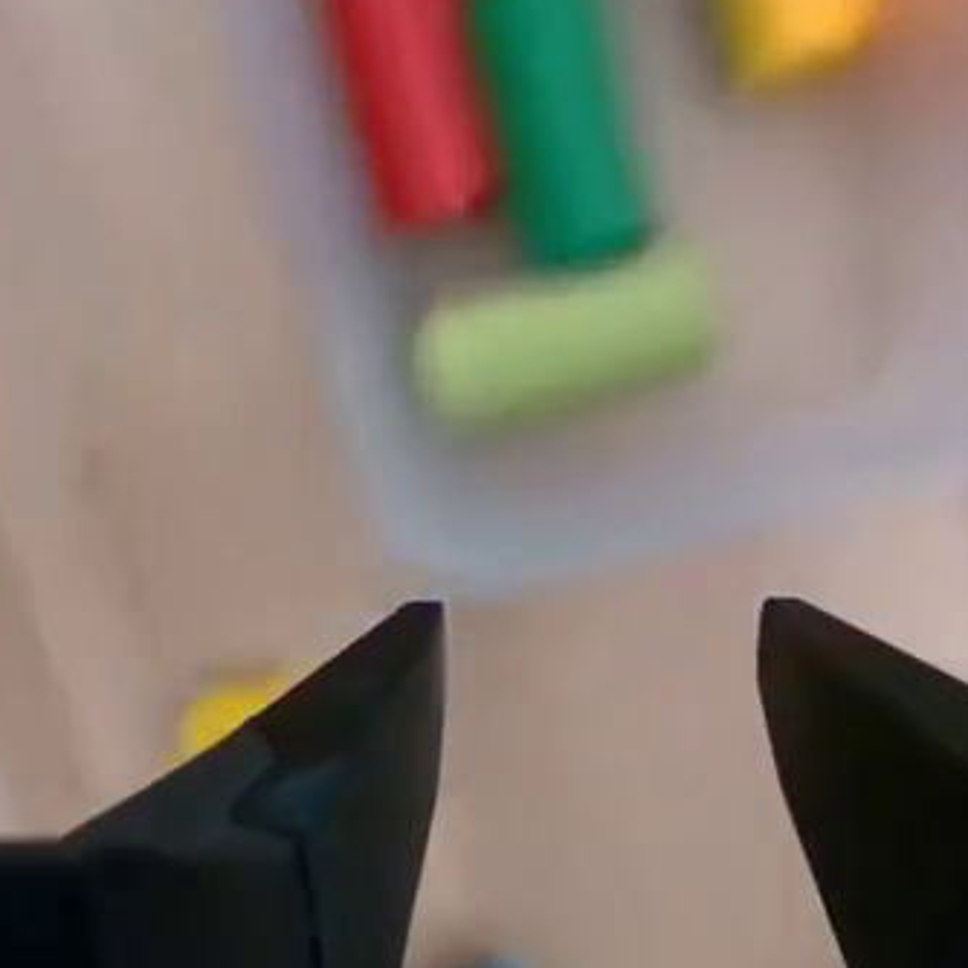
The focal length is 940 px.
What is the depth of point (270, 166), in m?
0.222
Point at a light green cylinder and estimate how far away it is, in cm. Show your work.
Pixel: (566, 331)
Opposite edges: (414, 382), (714, 304)
Span in the image = √((714 - 414)² + (382 - 304)²) = 310 px
True span ≈ 6.5 cm
Distance from the camera = focal length · true span / span in the image = 940 · 6.5 / 310 = 19.7 cm
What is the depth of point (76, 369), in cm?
23.5
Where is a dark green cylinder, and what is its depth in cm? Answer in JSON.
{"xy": [560, 114], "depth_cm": 18.7}
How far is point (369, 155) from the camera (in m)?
0.195
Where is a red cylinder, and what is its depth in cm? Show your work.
Pixel: (398, 85)
Opposite edges: (346, 100), (477, 74)
Span in the image = √((477 - 346)² + (100 - 74)²) = 134 px
True span ≈ 2.7 cm
Distance from the camera = focal length · true span / span in the image = 940 · 2.7 / 134 = 18.9 cm
